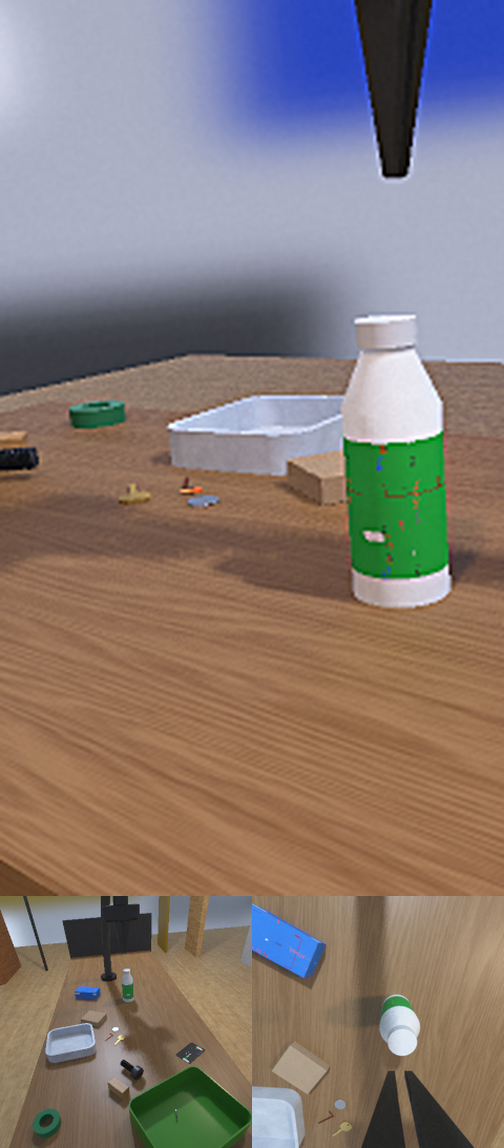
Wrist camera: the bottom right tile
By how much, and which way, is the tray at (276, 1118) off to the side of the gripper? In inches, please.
Looks like 9.4 in to the left.
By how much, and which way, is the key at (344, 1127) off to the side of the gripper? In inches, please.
Looks like 3.6 in to the left.
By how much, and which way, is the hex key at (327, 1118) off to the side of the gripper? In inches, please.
Looks like 5.0 in to the left.
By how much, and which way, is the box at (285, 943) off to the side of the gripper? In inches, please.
Looks like 5.9 in to the left.
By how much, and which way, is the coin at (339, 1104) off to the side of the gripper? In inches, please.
Looks like 3.9 in to the left.
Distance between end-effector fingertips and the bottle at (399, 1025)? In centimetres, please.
Looks like 8.0 cm.
